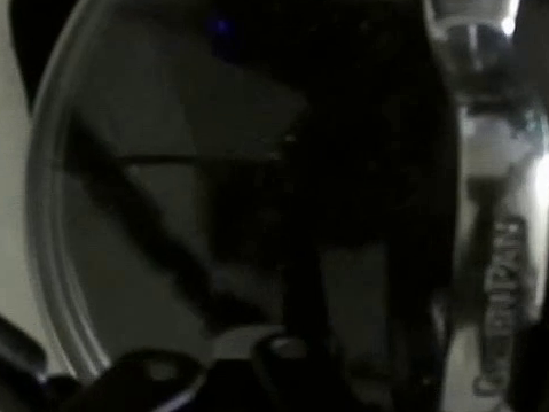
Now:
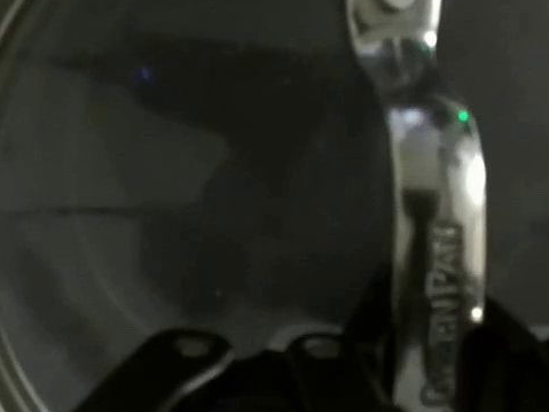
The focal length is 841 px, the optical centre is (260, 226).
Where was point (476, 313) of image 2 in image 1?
moved
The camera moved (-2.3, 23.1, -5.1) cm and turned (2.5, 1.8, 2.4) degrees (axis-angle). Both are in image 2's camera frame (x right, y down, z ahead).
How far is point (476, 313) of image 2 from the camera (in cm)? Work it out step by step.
Same point in image 1: it moved, so can't triangulate
Depth: about 14.3 cm
